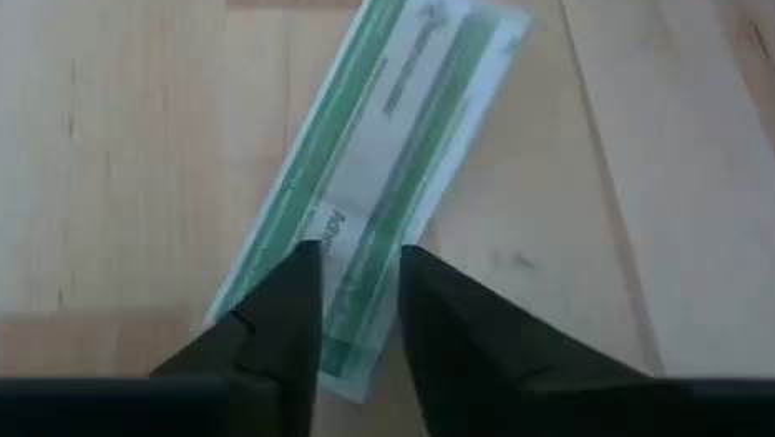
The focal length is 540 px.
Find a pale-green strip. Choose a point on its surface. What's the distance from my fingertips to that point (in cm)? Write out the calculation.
Where the fingertips would meet: at (362, 264), depth ≈ 10.9 cm
Pale-green strip: at (379, 137), depth ≈ 9.0 cm
Ahead = object depth - fingertip depth = 9.0 - 10.9 = -1.9 cm
Right of the fingertips ≈ 0.1 cm
Down from the fingertips ≈ -2.5 cm
Distance = √(ahead² + right² + down²) = √((-1.9)² + 0.1² + (-2.5)²) = 3.1 cm
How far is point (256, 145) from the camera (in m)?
0.086
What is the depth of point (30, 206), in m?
0.078
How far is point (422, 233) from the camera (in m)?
0.085
